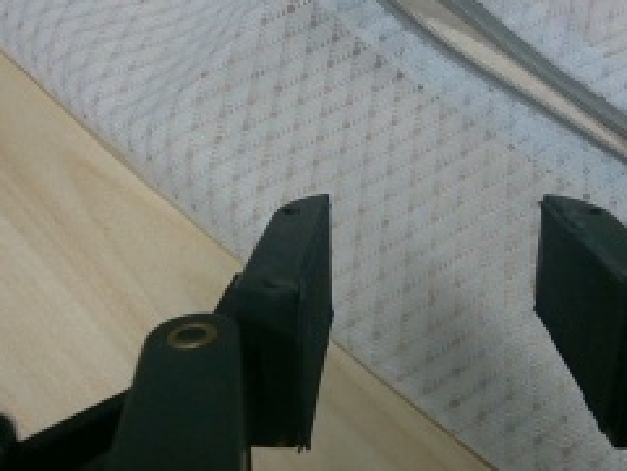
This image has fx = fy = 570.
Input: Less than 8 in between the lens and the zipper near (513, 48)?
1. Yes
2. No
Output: 1
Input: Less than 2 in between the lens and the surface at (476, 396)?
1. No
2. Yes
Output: 1
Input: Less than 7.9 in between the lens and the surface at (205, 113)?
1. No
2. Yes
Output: 2
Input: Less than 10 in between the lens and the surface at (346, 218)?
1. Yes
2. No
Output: 1
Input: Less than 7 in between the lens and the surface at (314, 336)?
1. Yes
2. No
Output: 1
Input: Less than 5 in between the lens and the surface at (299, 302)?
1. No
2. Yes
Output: 2
